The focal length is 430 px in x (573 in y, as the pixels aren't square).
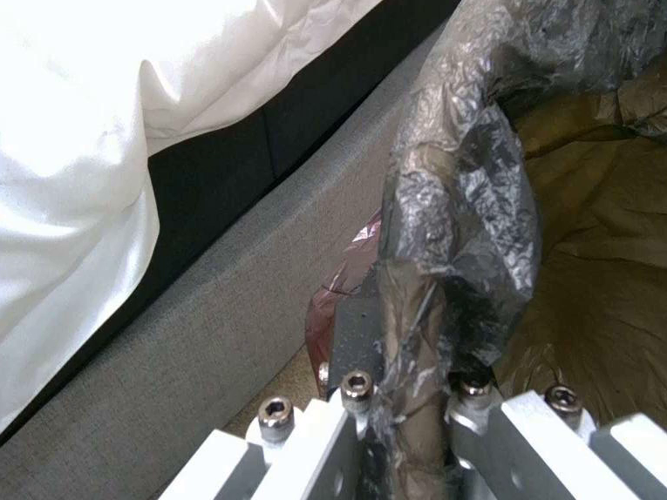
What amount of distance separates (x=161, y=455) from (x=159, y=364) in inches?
3.43

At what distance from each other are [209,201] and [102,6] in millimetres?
198

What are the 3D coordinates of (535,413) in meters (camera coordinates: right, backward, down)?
(0.042, -0.085, 0.025)

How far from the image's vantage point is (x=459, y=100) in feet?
0.350

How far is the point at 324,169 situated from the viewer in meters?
0.543

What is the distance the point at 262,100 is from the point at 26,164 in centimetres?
19.5

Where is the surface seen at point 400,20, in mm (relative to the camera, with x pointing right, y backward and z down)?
(95, -592, -242)

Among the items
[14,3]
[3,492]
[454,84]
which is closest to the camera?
[454,84]

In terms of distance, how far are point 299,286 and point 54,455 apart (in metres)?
0.278

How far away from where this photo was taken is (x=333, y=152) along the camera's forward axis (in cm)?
55.5

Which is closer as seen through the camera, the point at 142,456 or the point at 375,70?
the point at 142,456

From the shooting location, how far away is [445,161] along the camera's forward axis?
103 mm

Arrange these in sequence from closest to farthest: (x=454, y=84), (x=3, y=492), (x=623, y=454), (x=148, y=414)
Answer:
(x=623, y=454) → (x=454, y=84) → (x=3, y=492) → (x=148, y=414)

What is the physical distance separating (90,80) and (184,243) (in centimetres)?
19.6

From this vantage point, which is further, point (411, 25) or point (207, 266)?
point (411, 25)

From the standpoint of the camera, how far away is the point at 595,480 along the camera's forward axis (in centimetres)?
7.0

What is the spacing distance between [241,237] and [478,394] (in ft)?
1.295

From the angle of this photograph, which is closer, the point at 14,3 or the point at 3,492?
the point at 14,3

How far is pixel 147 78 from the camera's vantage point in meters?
0.260

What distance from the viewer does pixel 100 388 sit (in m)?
0.391

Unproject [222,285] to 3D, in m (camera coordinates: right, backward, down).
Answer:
(-0.116, -0.458, 0.028)

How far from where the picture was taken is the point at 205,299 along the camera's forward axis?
44.5cm

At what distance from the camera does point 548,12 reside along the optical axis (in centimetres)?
11.3
